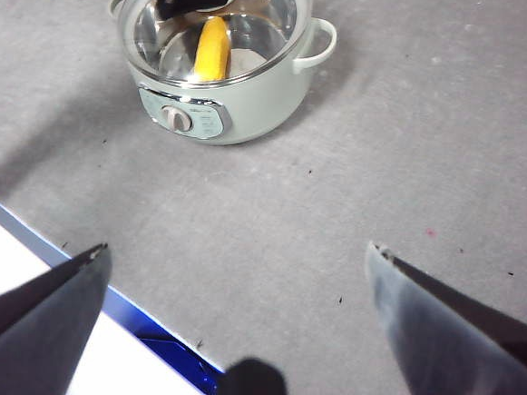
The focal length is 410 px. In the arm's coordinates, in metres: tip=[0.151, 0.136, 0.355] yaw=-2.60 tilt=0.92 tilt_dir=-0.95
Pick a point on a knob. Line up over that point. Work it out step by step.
Knob: at (179, 122)
Where the gripper would land: (275, 371)
Offset right in the image ≈ -0.106 m
Offset up in the image ≈ 0.264 m
Image right, in the arm's axes = (cos(yaw), sin(yaw)) = (cos(-2.60), sin(-2.60)) = (-0.857, -0.516)
Image up, in the arm's axes = (-sin(yaw), cos(yaw)) = (0.516, -0.857)
Move = offset right × image right + offset up × image up = -0.106 × (-0.857, -0.516) + 0.264 × (0.516, -0.857) = (0.227, -0.172) m
New position = tip + move = (0.151, 0.136) + (0.227, -0.172) = (0.378, -0.036) m
Distance to move = √(0.227² + (-0.172)²) = 0.285 m
Lined up already (within 0.02 m)? 0.285 ≥ 0.02, so no
